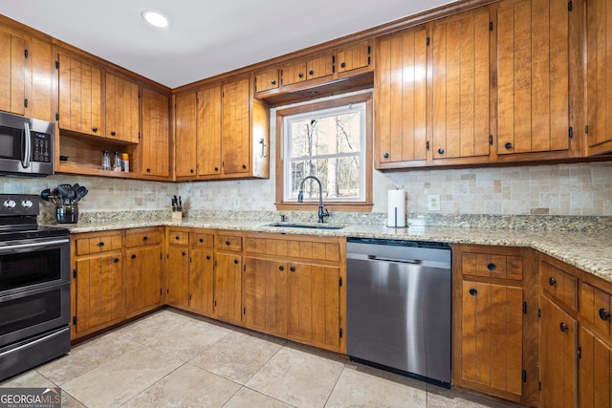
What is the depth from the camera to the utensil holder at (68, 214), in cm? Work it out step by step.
Edge pixels: (55, 214), (78, 214)
Physical size across the view ≈ 21.0 cm
Size in the image = 78 - 55 = 23 px
Focal length ≈ 270 px
Depth = focal length * physical size / size in the image = 270 * 21.0 / 23 = 246.5 cm
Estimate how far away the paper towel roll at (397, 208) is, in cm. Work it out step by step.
Edge pixels: (396, 189), (396, 227)
Physical size across the view ≈ 31.2 cm
Size in the image = 227 - 189 = 38 px
Depth = focal length * physical size / size in the image = 270 * 31.2 / 38 = 221.7 cm
